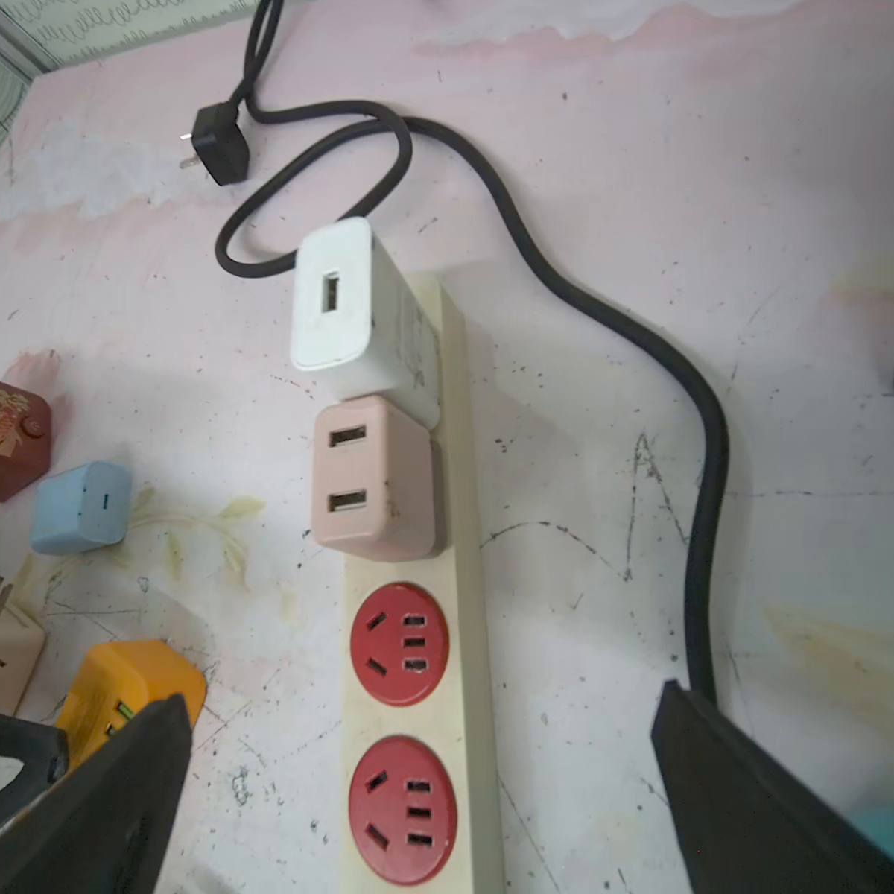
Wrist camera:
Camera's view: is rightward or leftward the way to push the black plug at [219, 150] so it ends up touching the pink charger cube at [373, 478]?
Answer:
rightward
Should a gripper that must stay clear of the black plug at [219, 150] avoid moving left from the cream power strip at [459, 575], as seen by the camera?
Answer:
yes
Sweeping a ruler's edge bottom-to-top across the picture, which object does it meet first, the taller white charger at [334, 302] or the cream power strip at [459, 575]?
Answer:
the cream power strip
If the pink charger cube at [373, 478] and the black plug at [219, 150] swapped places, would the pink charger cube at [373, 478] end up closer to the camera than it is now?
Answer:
no
